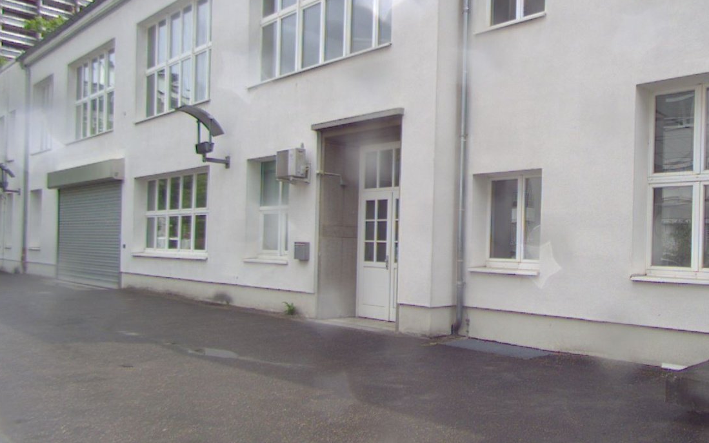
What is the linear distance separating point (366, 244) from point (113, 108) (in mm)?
11688

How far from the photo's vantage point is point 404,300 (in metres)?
10.2

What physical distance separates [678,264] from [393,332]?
4494 millimetres

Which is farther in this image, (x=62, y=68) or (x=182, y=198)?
(x=62, y=68)

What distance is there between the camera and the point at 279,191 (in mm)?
13895

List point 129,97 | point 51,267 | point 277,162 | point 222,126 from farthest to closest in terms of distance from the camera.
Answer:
point 51,267 → point 129,97 → point 222,126 → point 277,162

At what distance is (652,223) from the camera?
815 cm

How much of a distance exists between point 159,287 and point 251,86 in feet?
21.3

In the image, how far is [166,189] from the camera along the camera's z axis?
1853 centimetres

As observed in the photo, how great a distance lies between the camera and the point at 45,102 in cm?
2771

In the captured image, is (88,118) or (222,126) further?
(88,118)

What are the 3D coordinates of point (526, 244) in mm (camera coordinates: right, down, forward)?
(2800, 356, 10036)

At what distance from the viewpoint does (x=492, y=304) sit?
945 cm

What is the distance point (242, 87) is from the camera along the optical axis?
1458 centimetres

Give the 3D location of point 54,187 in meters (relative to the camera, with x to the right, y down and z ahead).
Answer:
(-10.80, -1.16, 25.54)

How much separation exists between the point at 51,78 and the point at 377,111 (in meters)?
19.5

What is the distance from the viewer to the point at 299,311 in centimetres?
1262

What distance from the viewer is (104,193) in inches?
835

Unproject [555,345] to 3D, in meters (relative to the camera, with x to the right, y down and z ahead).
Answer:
(2.81, 1.67, 8.51)

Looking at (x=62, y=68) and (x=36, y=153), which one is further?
(x=36, y=153)

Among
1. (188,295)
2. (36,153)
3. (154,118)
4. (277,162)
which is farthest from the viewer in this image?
(36,153)

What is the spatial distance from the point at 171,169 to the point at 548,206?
12169 millimetres

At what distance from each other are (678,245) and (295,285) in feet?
23.2
